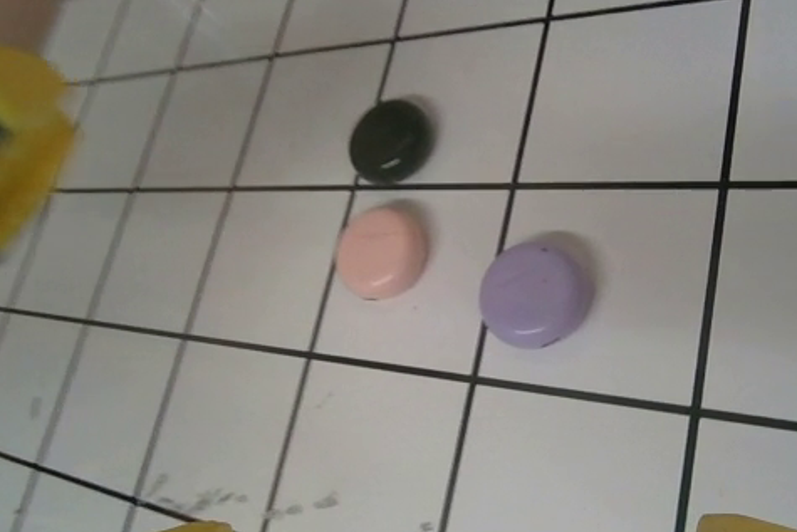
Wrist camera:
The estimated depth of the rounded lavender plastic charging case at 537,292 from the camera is 0.290m.
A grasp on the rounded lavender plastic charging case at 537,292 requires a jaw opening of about 0.048m.
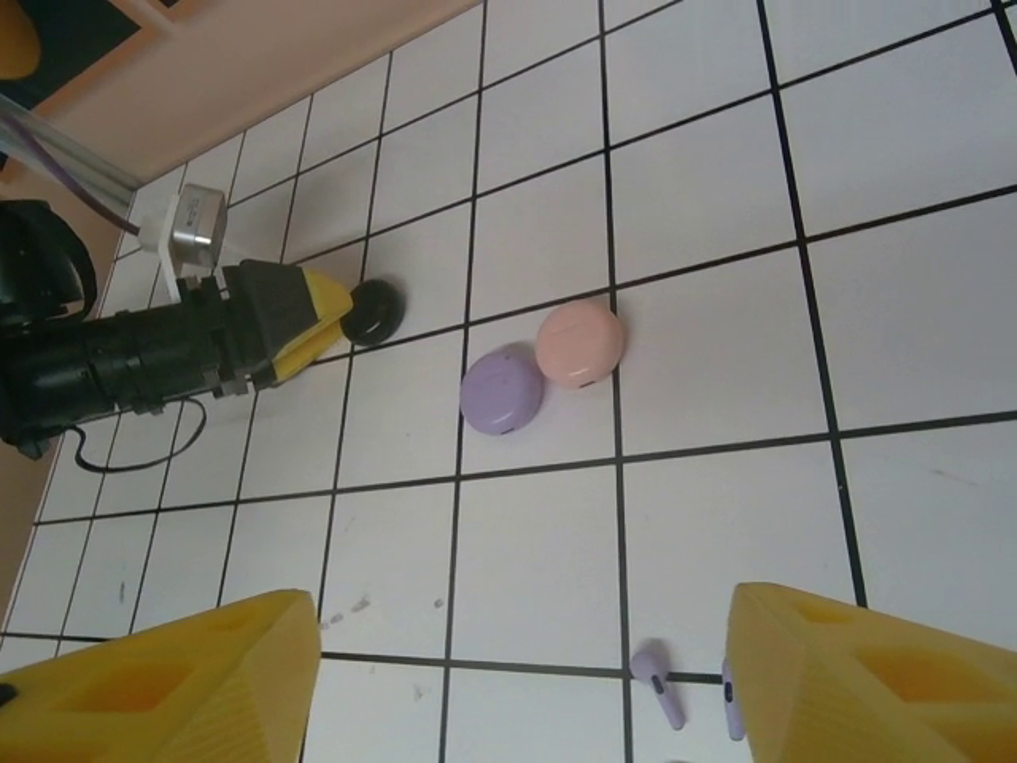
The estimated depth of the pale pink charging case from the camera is 0.332m.
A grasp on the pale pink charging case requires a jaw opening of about 0.048m.
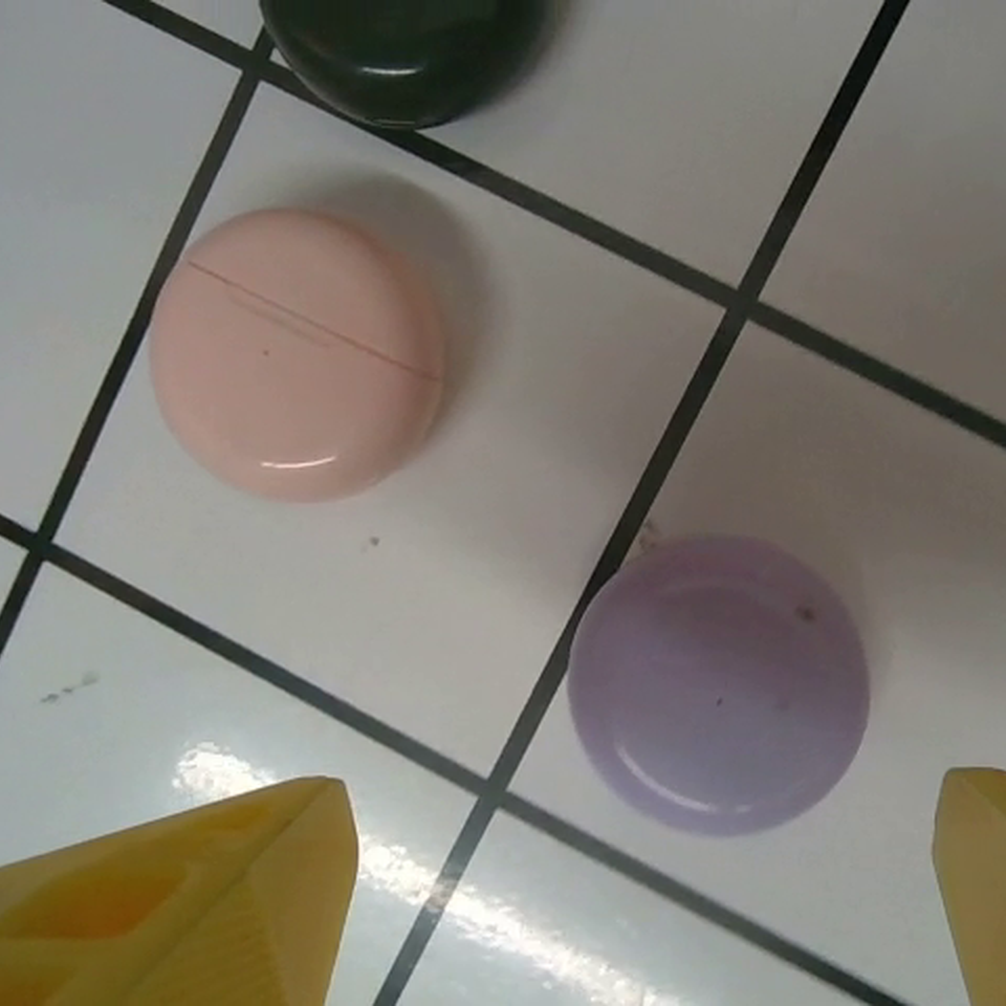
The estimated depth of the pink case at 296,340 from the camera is 0.133m.
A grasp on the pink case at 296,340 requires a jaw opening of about 0.048m.
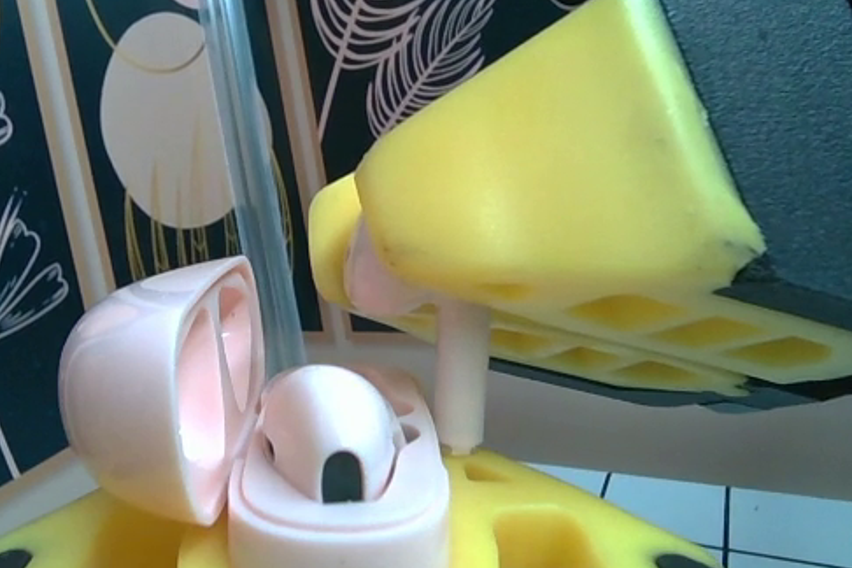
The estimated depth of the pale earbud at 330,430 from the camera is 0.060m.
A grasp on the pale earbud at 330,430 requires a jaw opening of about 0.013m.
